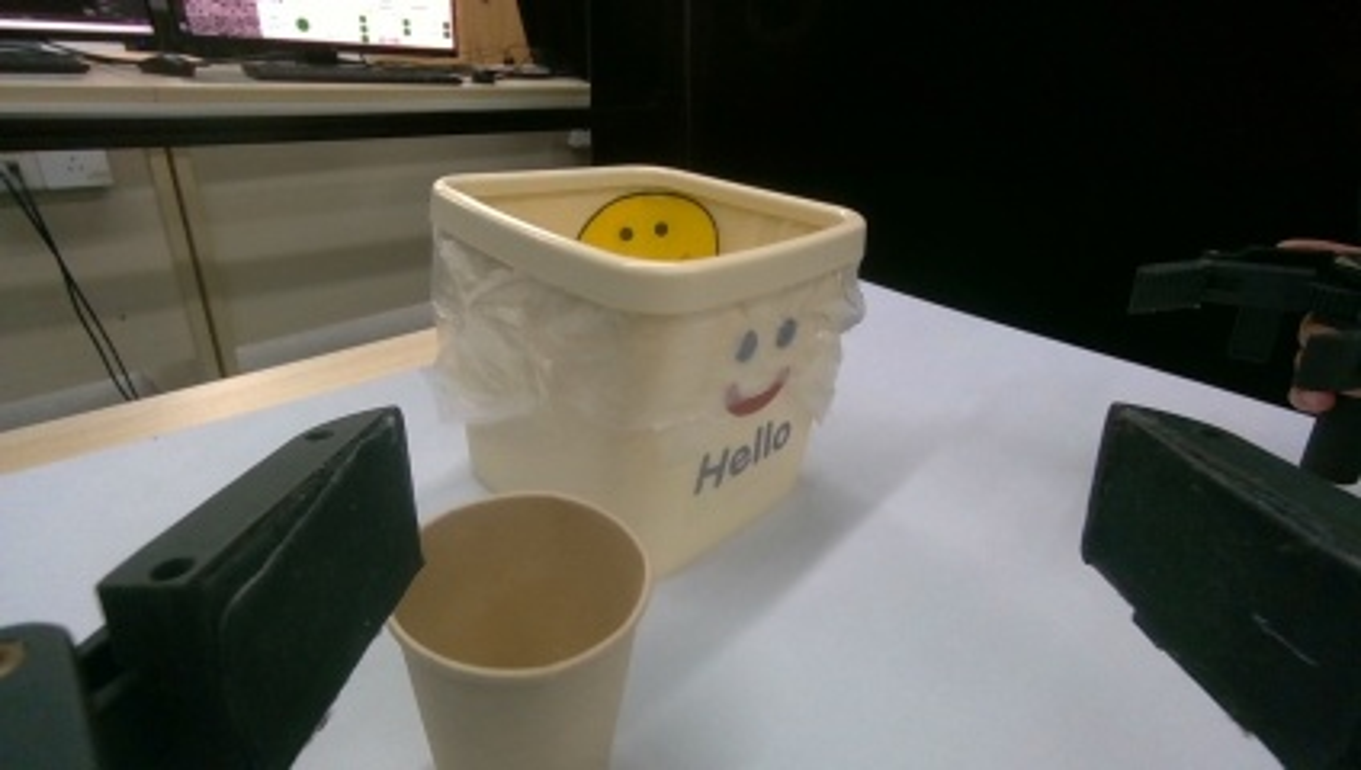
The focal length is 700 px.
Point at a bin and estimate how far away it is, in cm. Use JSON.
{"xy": [637, 370], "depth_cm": 25.0}
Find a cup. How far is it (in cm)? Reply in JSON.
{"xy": [511, 624], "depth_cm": 23.7}
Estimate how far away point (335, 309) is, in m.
1.546
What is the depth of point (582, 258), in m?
0.244
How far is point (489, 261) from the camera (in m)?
0.281
